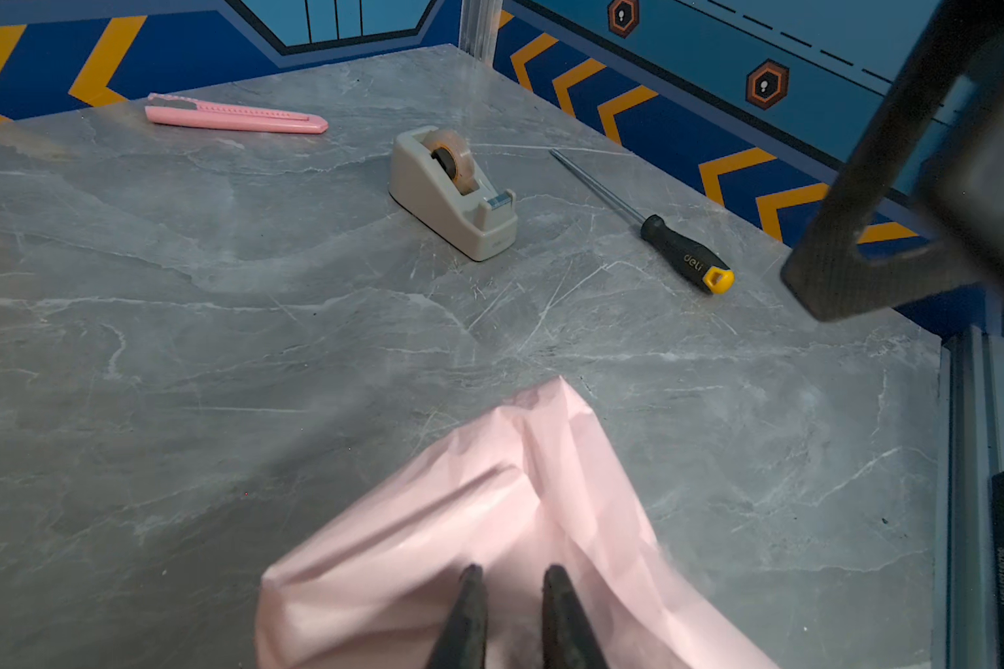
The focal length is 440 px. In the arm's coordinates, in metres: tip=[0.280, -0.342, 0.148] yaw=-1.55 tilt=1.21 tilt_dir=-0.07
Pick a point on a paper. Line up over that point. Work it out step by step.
Paper: at (441, 526)
Spot straight below the gripper: (508, 599)
Error right in the picture ≈ -0.017 m
Error up in the picture ≈ 0.012 m
Picture right, in the arm's axes = (cos(yaw), sin(yaw)) = (cos(-1.55), sin(-1.55)) = (0.021, -1.000)
Picture up, in the arm's axes = (-sin(yaw), cos(yaw)) = (1.000, 0.021)
Move = error right × picture right + error up × picture up = -0.017 × (0.021, -1.000) + 0.012 × (1.000, 0.021) = (0.012, 0.017) m
New position = tip + move = (0.280, -0.342) + (0.012, 0.017) = (0.292, -0.325) m
Distance to move = √(0.012² + 0.017²) = 0.021 m
Already lined up (within 0.02 m)? 0.021 ≥ 0.02, so no
